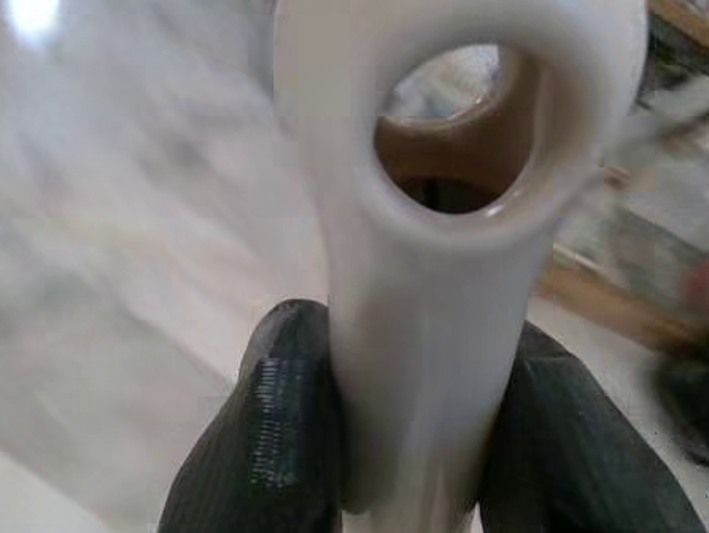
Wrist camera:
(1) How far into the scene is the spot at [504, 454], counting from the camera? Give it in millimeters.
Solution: 74
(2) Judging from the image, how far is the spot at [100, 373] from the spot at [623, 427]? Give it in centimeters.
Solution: 98
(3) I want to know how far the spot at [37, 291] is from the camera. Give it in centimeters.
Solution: 99
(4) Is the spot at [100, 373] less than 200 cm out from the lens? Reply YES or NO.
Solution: YES
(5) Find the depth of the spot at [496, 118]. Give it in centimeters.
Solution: 7
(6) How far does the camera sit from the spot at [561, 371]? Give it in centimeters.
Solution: 7
